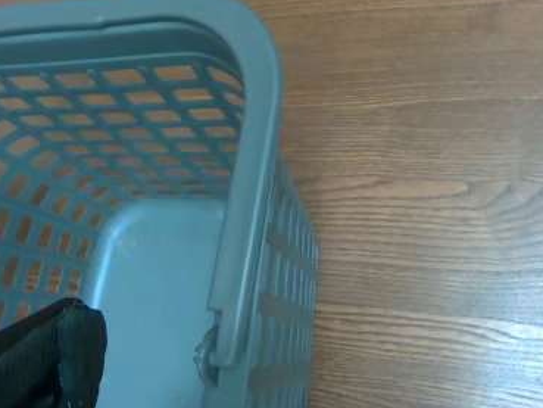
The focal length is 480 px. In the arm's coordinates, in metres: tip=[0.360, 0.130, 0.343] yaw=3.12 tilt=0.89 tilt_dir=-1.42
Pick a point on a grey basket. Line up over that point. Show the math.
Grey basket: pixel (59, 136)
Where the gripper would land: (409, 361)
Error right in the picture ~ -0.251 m
Error up in the picture ~ 0.159 m
Picture right, in the arm's axes = (cos(yaw), sin(yaw)) = (cos(3.12), sin(3.12)) = (-1.000, 0.022)
Picture up, in the arm's axes = (-sin(yaw), cos(yaw)) = (-0.022, -1.000)
Move = error right * picture right + error up * picture up = -0.251 * (-1.000, 0.022) + 0.159 * (-0.022, -1.000) = (0.248, -0.165) m
Goal = tip + move = (0.360, 0.130) + (0.248, -0.165) = (0.608, -0.035) m
Length of the move = sqrt(0.248**2 + (-0.165)**2) = 0.298 m
Lined up before the move (within 0.02 m)? 0.298 >= 0.02, so no
